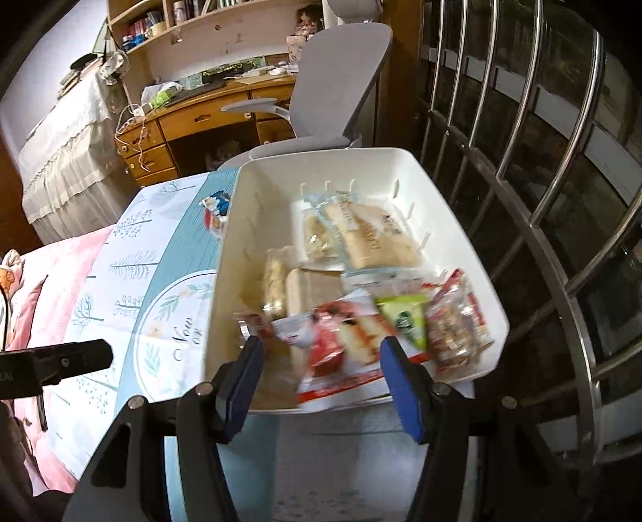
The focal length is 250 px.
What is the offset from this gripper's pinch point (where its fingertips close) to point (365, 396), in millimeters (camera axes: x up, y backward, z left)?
(-44, -20, -28)

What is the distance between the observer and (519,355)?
0.301 meters

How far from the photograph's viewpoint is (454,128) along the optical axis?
0.447m

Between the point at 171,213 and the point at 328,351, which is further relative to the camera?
the point at 171,213

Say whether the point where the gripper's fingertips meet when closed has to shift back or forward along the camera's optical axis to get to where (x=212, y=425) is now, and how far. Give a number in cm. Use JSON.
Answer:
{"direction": "back", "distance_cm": 7.1}

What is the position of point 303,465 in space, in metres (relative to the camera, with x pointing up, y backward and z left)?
(-0.181, -0.185, 0.017)

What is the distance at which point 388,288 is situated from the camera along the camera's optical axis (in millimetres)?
241

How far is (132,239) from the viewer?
0.388 m

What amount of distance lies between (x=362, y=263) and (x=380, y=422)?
0.162 m

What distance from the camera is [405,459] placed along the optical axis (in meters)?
0.180

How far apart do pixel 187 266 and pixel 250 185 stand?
0.505 ft

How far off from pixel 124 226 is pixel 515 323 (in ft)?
2.648

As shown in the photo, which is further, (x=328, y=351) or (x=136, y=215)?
(x=136, y=215)

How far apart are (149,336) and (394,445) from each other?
1.060ft

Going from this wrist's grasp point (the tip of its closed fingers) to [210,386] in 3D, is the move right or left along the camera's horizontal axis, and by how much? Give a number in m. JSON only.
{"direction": "left", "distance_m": 0.040}

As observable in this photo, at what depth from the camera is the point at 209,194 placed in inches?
17.31

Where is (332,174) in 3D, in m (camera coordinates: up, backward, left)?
(0.154, -0.352, -0.016)

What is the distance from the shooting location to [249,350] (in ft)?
0.323

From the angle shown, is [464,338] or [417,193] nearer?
[464,338]

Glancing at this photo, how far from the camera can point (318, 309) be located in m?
0.186

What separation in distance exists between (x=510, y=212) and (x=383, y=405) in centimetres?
34.9

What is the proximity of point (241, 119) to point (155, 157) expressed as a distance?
23.34 inches

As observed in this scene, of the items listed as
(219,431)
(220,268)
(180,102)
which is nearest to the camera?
(219,431)

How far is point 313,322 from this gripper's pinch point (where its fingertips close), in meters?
0.056

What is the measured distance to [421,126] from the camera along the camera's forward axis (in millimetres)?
624

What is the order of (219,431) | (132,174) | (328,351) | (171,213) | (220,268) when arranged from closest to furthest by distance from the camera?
(219,431) → (328,351) → (220,268) → (171,213) → (132,174)

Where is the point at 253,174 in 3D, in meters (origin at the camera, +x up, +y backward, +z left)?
(0.149, -0.332, 0.100)
